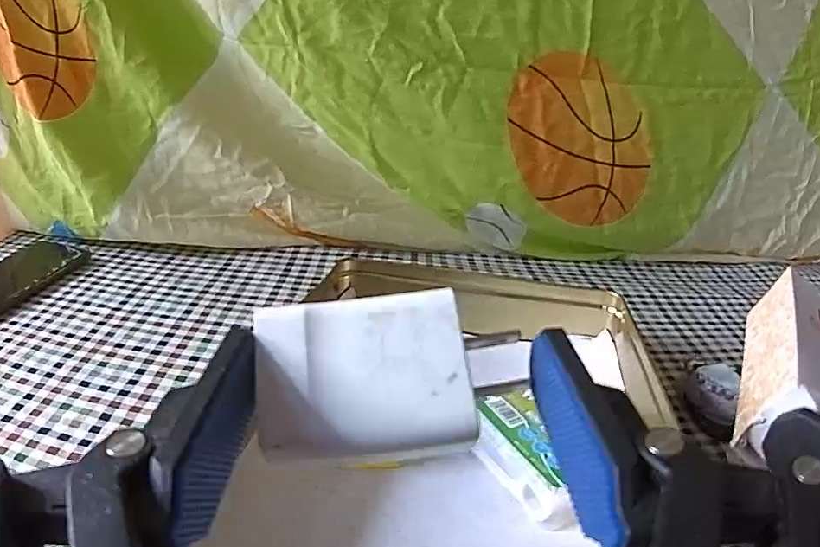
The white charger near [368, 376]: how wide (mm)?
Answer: 45 millimetres
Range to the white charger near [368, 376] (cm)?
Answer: 10.7 centimetres
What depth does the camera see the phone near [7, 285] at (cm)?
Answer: 34.5 centimetres
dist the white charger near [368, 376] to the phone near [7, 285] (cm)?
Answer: 39.4 centimetres
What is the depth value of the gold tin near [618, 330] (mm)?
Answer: 307 millimetres
